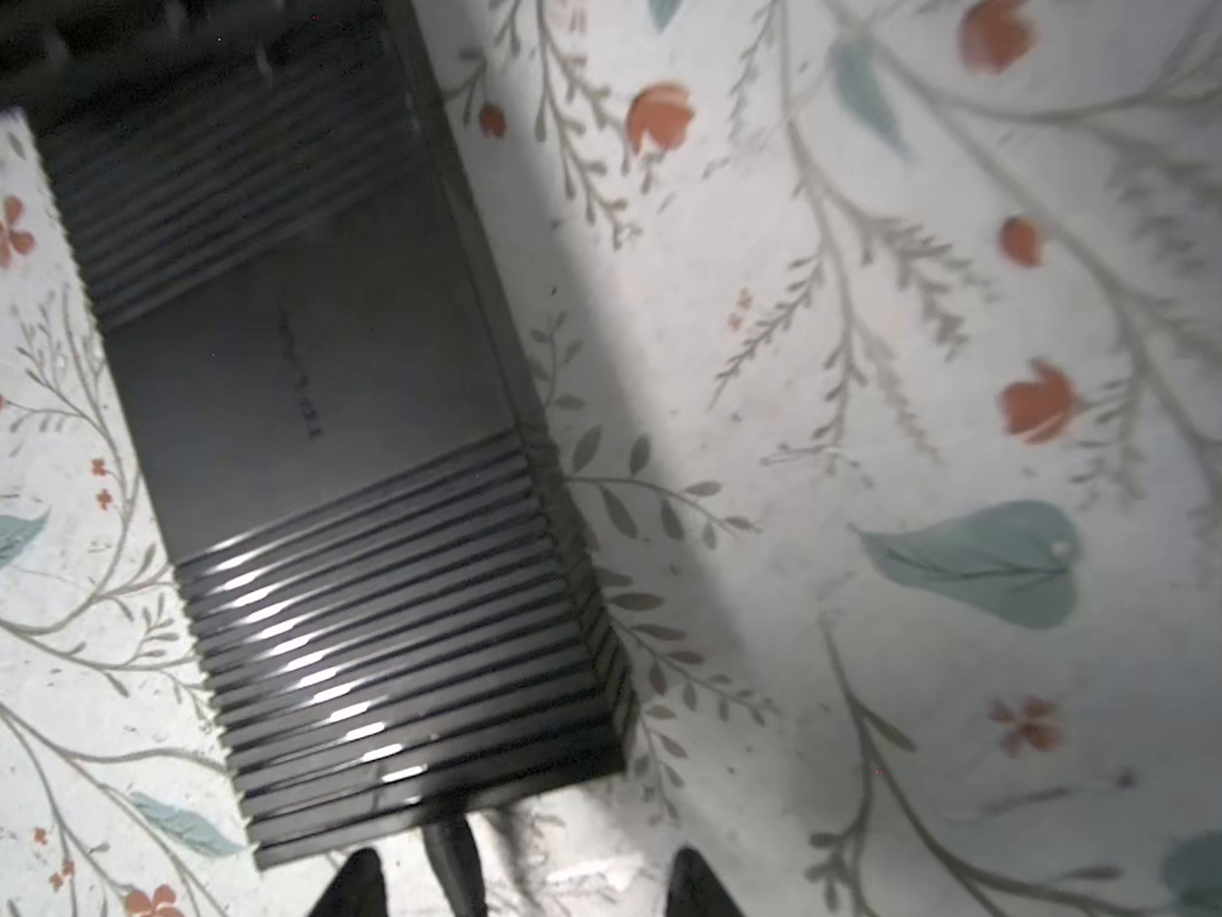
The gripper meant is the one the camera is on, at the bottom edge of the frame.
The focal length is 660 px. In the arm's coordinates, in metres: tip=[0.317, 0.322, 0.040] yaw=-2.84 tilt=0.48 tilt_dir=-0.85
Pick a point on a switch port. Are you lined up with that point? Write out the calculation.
Switch port: pixel (444, 818)
Spot straight below the gripper: (555, 782)
Offset right in the image ≈ -0.014 m
Offset up in the image ≈ 0.004 m
Image right, in the arm's axes = (cos(yaw), sin(yaw)) = (cos(-2.84), sin(-2.84)) = (-0.955, -0.297)
Image up, in the arm's axes = (-sin(yaw), cos(yaw)) = (0.297, -0.955)
Move = offset right · image right + offset up · image up = -0.014 · (-0.955, -0.297) + 0.004 · (0.297, -0.955) = (0.015, 0.000) m
New position = tip + move = (0.317, 0.322) + (0.015, 0.000) = (0.332, 0.322) m
Length of the move = √(0.015² + 0.000²) = 0.015 m
Lined up (within 0.02 m)? 0.015 < 0.02, so yes
